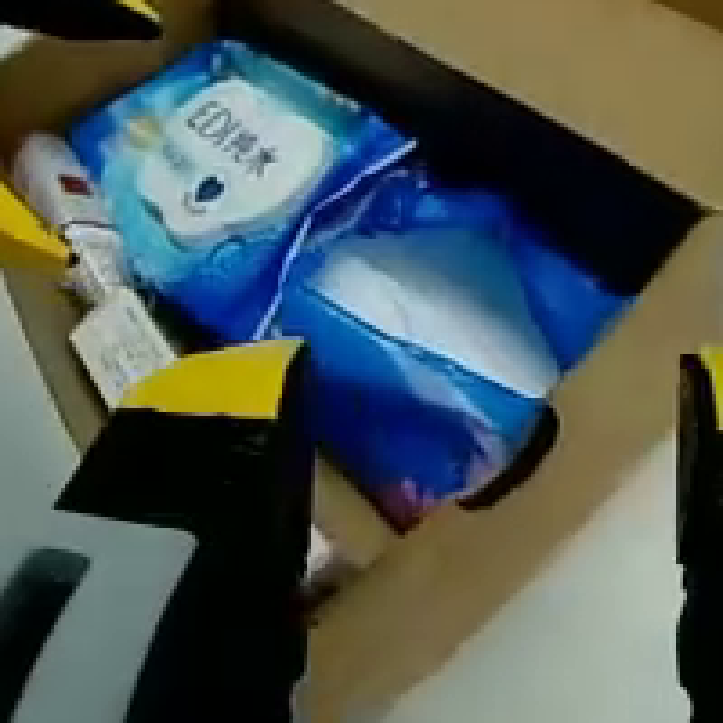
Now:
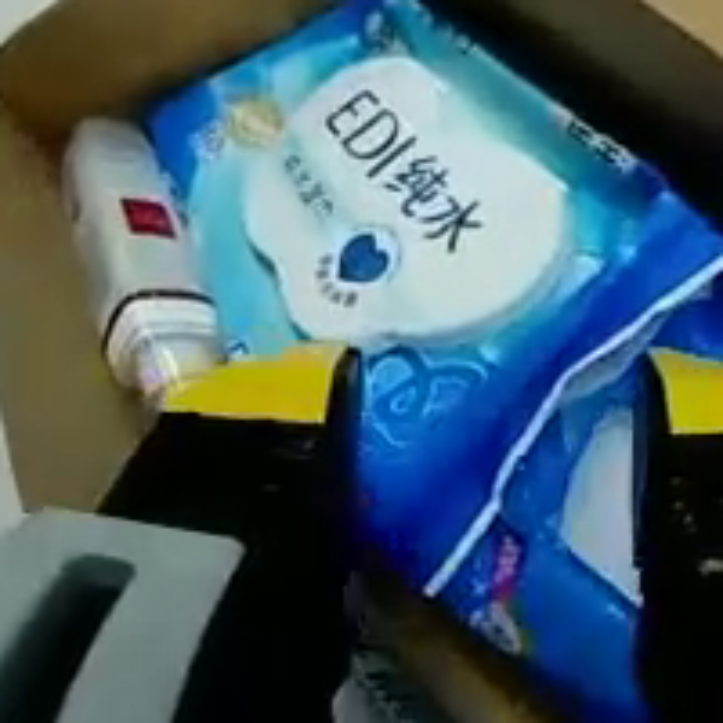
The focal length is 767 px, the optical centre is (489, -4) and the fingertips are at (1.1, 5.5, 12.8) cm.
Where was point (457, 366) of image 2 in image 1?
[264, 239]
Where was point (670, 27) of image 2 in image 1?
[401, 43]
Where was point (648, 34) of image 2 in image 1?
[388, 47]
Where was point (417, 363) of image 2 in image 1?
[243, 242]
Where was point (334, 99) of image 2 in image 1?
[192, 109]
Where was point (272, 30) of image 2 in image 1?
[149, 70]
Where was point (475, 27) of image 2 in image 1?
[280, 52]
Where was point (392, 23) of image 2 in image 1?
[228, 60]
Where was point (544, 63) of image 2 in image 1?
[322, 66]
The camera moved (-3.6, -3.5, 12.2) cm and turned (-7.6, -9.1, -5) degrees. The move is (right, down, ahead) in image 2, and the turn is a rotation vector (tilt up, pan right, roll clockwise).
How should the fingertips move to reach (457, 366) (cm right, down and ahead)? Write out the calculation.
Same point in image 1: (264, 239)
Lens distortion: significant, but it mostly cancels in the depth
Corrected for the turn = (264, 239) rotated by (7.6, 9.1, 5) degrees = (382, 111)
Disparity in y = 111 - 366 = -255 px
Pixels from centre = 111 - (-4) = 115 px
Depth = (focal length * move down - pixels from centre * move ahead) / disparity = (767 * (-3.5) - 115 * 12.2) / (-255) = (-2684.5 - 1403) / (-255) = -4087.5 / (-255) = 16.0 cm
Right of the camera ~ -0.7 cm
Down from the camera ~ 8.4 cm
Offset = (right, down, depth) - fingertips = (-0.7, 8.4, 16.0) - (1.1, 5.5, 12.8) = (-1.8, 2.9, 3.2) cm
Would closing now pinch that exact spot? no
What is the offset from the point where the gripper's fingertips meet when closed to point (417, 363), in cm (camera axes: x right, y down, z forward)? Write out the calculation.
Same point in image 1: (243, 242)
Lens distortion: significant, but it mostly cancels in the depth
Corrected for the turn = (243, 242) rotated by (7.6, 9.1, 5) degrees = (363, 111)
Disparity in y = 111 - 363 = -252 px
Pixels from centre = 111 - (-4) = 115 px
Depth = (focal length * move down - pixels from centre * move ahead) / disparity = (767 * (-3.5) - 115 * 12.2) / (-252) = (-2684.5 - 1403) / (-252) = -4087.5 / (-252) = 16.2 cm
Right of the camera ~ -1.7 cm
Down from the camera ~ 8.5 cm
Offset = (right, down, depth) - fingertips = (-1.7, 8.5, 16.2) - (1.1, 5.5, 12.8) = (-2.8, 3.0, 3.4) cm
Would closing now pinch that exact spot? no
